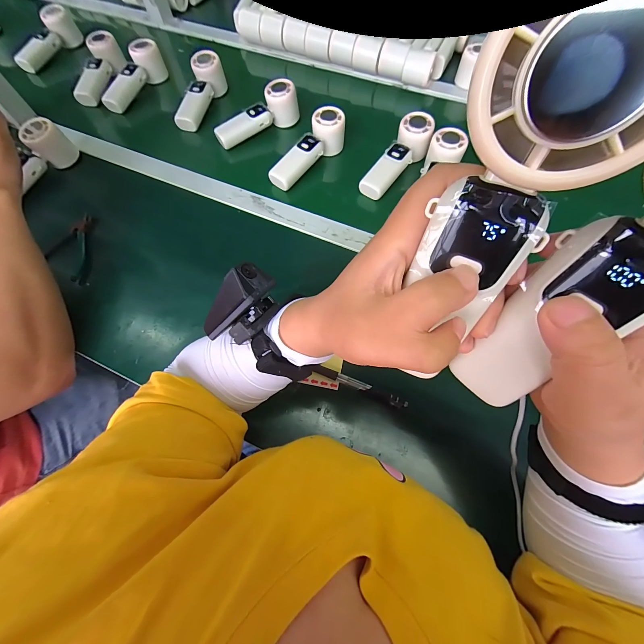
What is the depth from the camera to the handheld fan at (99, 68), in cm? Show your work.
Edges: (108, 31), (90, 107)
Real span parallel to the image plane ≈ 16.3 cm
Span in the image = √((108 − 90)² + (107 − 31)²) = 78 px
Focal length ≈ 280 px
Distance from the camera = focal length × real span / span in the image = 280 × 16.3 / 78 = 58.5 cm
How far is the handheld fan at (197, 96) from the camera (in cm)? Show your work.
Edges: (213, 50), (189, 132)
Real span parallel to the image plane ≈ 16.7 cm
Span in the image = √((213 − 189)² + (132 − 50)²) = 85 px
Distance from the camera = focal length × real span / span in the image = 280 × 16.7 / 85 = 55.0 cm
